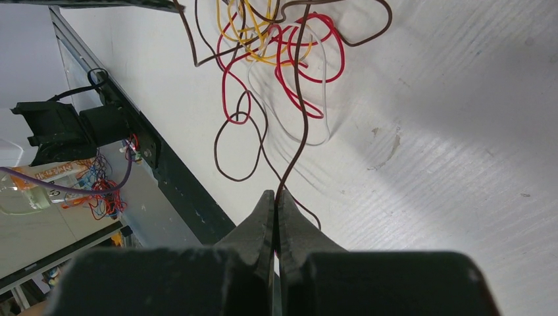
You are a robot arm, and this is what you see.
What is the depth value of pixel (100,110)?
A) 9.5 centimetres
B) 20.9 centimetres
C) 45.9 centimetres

C

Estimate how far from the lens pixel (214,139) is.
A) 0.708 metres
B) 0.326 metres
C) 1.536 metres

B

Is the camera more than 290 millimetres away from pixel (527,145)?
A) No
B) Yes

A

